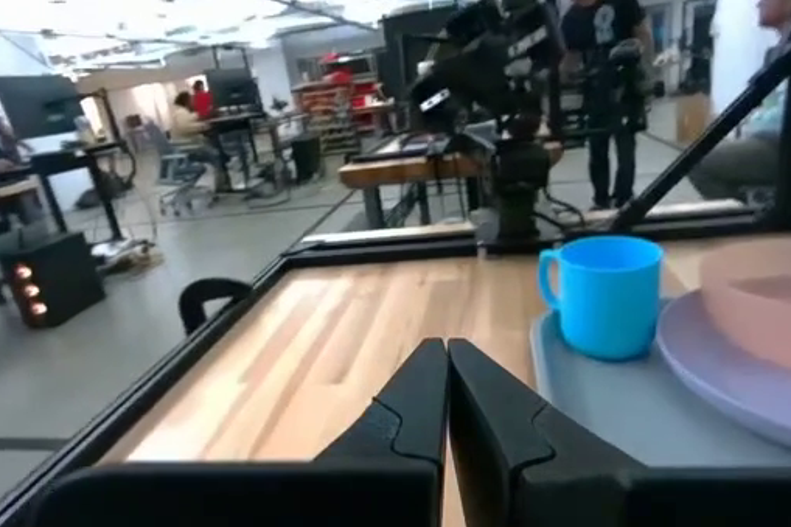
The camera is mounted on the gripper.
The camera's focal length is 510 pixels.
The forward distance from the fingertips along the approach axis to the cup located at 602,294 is 11.5 inches.
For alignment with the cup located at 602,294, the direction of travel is right.
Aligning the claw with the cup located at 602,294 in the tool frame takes 6.0 inches right and 3.9 inches down.
